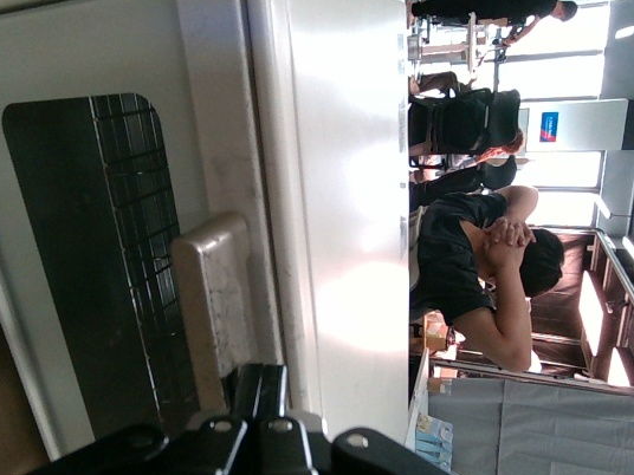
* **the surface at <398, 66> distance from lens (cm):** 28
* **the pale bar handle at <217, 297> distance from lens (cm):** 14
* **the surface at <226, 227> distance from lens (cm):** 15
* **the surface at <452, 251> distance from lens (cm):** 140
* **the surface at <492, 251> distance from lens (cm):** 141
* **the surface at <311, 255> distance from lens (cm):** 17
